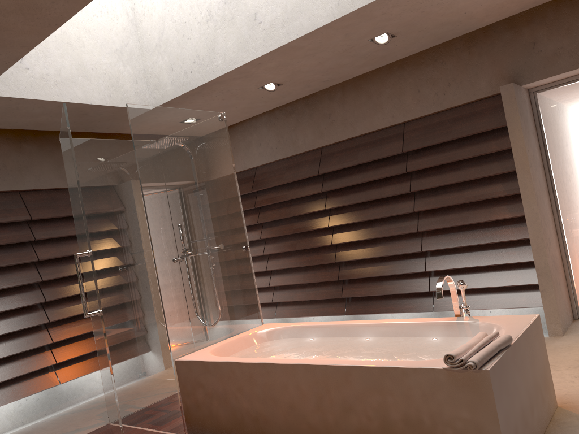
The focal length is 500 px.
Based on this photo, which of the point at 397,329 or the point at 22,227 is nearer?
the point at 397,329

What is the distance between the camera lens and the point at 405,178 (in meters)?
4.79

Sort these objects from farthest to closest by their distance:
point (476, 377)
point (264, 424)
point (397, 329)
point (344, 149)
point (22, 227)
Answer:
1. point (344, 149)
2. point (22, 227)
3. point (397, 329)
4. point (264, 424)
5. point (476, 377)

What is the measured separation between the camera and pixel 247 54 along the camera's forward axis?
380 centimetres

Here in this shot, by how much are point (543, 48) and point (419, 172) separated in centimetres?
142

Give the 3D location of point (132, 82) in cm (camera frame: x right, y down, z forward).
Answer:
(-140, -120, 446)

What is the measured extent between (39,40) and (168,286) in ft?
5.42

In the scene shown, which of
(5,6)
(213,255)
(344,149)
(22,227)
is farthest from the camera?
(344,149)

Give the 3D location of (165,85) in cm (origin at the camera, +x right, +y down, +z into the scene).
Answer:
(-109, -116, 442)

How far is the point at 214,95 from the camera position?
4.52 m

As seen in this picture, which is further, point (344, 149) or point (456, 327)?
point (344, 149)

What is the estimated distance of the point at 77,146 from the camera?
3926 mm

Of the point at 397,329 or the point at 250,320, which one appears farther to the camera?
the point at 250,320

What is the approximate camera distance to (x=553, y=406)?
8.60 ft

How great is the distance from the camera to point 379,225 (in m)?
5.00

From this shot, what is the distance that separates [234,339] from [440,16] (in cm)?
274

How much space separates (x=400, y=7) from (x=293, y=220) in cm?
285

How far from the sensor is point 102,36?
14.1 ft

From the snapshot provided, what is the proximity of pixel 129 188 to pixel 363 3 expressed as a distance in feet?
7.79

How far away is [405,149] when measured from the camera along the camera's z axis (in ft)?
15.4

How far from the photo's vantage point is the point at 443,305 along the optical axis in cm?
463

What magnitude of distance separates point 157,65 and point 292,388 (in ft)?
10.3

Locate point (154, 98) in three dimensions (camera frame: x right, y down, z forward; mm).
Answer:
(-1218, -1075, 4529)
